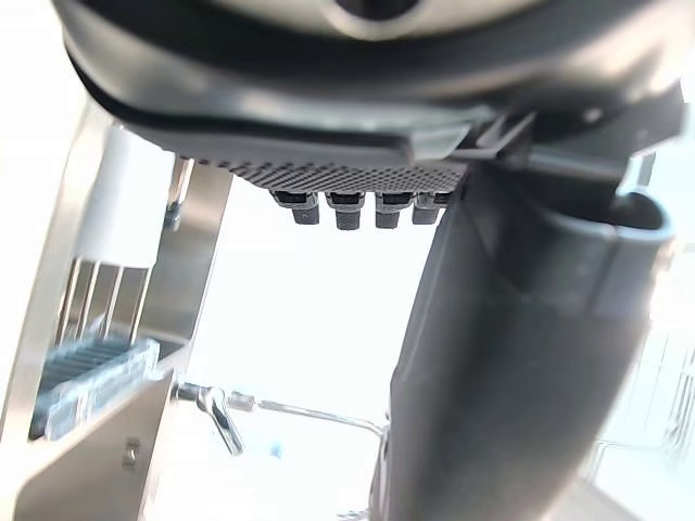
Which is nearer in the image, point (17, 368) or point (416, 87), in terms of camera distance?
point (416, 87)

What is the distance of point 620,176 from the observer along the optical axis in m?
0.043

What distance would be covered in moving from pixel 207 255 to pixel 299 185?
0.503m

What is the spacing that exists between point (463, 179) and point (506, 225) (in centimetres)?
1.3

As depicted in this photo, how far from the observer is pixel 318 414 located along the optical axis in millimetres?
549

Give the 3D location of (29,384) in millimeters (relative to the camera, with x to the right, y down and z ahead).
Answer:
(-208, 68, 198)

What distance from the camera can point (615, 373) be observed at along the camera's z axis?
0.047 m

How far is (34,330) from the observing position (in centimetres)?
19.2

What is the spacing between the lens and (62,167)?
186 mm

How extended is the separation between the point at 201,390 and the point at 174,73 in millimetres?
535

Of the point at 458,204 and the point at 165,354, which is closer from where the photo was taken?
the point at 458,204

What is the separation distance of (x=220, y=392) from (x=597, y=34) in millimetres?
578

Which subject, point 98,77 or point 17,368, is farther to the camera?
point 17,368

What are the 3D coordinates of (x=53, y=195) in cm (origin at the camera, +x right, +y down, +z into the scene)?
(-17.7, -4.6, 18.4)

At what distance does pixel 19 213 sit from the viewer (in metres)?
0.163

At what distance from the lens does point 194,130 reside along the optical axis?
2.02 inches

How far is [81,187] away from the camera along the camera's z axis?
205 millimetres

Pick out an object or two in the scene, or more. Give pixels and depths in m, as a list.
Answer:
- tap lever (216, 408): 0.466 m
